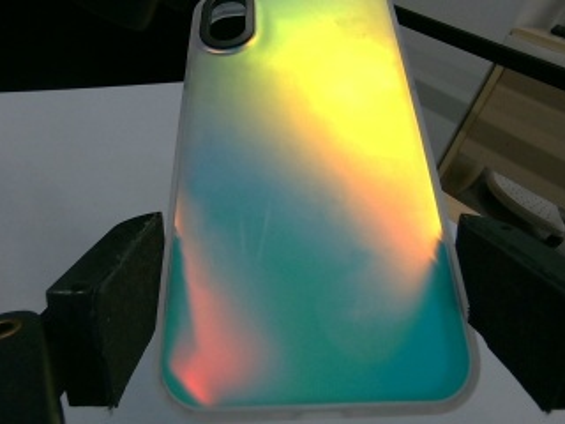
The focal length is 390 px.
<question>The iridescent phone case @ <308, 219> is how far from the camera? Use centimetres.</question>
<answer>Approx. 9.6 cm</answer>
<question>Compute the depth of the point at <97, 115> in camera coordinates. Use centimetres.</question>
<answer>Approx. 40.7 cm</answer>
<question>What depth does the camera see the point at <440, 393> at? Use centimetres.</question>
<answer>Approx. 8.2 cm</answer>
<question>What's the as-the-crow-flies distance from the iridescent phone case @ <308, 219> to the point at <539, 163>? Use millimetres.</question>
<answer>Approx. 1407 mm</answer>
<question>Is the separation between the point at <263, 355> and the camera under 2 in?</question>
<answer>No</answer>
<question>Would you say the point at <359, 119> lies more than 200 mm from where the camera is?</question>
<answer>No</answer>
